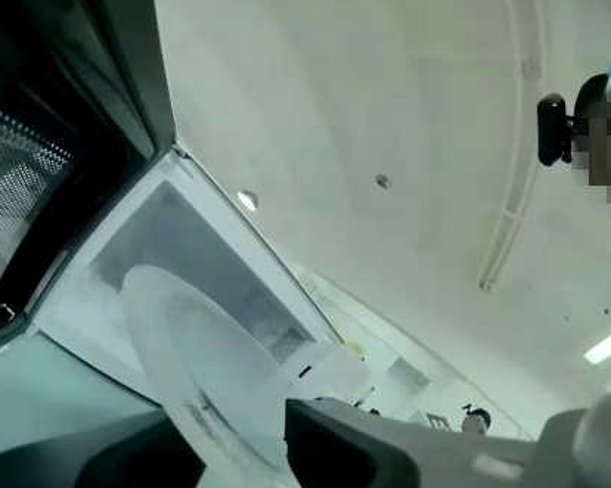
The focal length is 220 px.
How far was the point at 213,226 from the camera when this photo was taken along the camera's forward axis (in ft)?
0.66

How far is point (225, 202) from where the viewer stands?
0.20 meters

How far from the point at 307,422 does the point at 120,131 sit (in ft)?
0.52

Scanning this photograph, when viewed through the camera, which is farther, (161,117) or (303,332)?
(303,332)

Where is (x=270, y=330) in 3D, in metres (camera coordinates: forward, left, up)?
(0.354, 0.054, -0.146)

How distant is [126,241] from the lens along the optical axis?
13.30 inches

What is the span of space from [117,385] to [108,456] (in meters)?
0.24

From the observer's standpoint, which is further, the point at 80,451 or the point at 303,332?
the point at 303,332

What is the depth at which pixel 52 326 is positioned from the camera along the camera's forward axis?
0.12 meters

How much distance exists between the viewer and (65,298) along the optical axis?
0.13 meters

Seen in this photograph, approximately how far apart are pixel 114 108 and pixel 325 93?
3.30 metres

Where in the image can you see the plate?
(204, 382)

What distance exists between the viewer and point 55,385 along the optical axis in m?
0.09

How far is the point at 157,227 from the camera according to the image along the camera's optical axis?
1.222ft

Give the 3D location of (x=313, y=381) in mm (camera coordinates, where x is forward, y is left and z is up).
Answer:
(288, -20, -195)

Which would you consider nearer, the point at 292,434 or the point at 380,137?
the point at 292,434

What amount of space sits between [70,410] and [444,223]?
11.803 feet

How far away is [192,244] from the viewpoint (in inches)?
16.33
